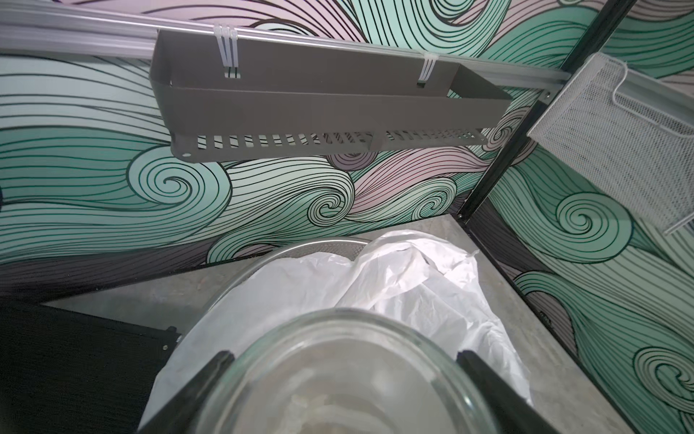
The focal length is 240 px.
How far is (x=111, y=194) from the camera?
0.366 meters

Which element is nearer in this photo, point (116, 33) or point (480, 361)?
point (480, 361)

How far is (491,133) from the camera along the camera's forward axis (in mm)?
599

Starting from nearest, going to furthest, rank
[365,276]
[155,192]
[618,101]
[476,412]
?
[476,412], [365,276], [155,192], [618,101]

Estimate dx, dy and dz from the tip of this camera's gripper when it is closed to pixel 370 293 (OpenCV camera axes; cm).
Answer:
(2.9, 1.8, 15.5)

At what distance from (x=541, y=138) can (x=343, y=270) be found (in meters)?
0.528

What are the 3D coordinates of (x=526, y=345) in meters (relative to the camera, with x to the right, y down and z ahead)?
(0.402, 0.252, 0.529)

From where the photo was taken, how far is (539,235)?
0.625 metres

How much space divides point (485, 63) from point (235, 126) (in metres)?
0.427

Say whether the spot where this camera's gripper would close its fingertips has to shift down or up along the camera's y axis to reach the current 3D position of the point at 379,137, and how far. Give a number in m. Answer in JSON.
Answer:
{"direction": "up", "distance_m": 0.138}

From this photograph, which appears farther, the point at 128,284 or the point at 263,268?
the point at 128,284

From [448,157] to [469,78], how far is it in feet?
0.816

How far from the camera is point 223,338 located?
0.188 metres

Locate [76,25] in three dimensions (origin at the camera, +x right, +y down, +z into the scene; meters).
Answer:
(-0.249, -0.172, 0.227)

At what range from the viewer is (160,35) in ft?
0.766

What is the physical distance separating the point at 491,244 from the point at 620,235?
28.0 cm

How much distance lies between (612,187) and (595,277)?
216 mm

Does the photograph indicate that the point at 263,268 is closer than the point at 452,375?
No

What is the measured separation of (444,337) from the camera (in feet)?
0.779

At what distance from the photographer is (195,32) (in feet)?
0.807

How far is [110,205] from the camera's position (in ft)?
1.238

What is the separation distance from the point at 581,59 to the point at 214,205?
0.773 m

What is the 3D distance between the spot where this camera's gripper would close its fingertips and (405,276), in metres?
0.151

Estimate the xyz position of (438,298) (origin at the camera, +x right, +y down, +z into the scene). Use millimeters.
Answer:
(92, 69, 233)

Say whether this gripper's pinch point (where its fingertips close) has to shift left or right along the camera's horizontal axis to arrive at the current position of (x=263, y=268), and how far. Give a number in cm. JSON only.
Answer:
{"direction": "left", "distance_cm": 7.2}

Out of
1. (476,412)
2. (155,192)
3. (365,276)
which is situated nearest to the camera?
(476,412)

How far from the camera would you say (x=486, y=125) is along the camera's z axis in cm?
32.5
